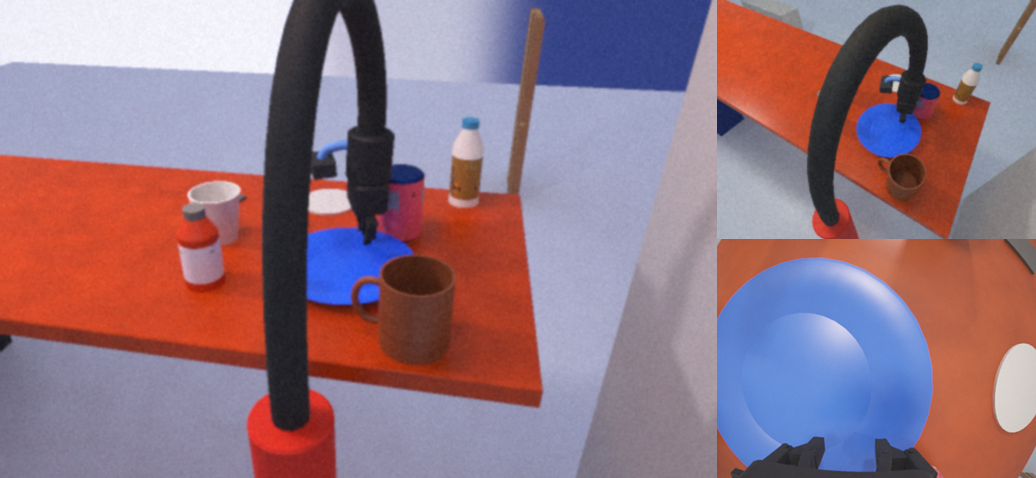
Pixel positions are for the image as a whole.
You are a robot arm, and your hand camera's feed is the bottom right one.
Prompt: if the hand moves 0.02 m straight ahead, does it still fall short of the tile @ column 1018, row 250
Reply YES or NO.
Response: YES

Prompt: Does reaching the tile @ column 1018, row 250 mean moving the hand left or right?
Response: right

